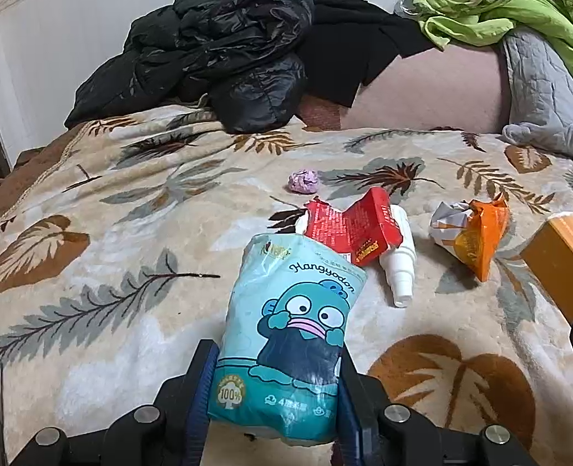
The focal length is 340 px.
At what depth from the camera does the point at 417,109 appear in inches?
24.33

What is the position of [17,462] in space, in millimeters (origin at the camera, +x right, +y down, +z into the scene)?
(-60, 49, 44)

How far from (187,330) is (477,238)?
0.22m

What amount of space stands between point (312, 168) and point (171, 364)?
312mm

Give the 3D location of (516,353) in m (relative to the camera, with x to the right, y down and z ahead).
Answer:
(0.156, 0.077, 0.182)

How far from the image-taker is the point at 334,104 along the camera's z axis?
613 millimetres

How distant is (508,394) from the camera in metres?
0.16

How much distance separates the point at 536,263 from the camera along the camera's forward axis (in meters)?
0.13

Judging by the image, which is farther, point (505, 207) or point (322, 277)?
point (505, 207)

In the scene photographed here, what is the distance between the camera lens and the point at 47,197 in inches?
15.16

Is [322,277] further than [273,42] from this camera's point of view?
No

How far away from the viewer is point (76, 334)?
0.675ft

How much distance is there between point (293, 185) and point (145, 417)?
0.32 metres

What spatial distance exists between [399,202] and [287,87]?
31.9cm

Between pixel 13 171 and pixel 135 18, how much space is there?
50.6 cm

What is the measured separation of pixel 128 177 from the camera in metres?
0.42

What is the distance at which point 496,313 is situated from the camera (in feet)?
0.70

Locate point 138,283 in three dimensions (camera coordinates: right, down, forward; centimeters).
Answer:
(-11.5, 3.8, 24.8)

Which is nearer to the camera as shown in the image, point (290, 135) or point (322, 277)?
point (322, 277)

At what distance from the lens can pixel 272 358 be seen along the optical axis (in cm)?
9.4

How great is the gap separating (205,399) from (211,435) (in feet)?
0.28

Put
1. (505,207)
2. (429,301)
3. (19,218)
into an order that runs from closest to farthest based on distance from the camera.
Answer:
(429,301) < (505,207) < (19,218)

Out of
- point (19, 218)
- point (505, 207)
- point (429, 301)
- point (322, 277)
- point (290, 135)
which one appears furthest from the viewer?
point (290, 135)
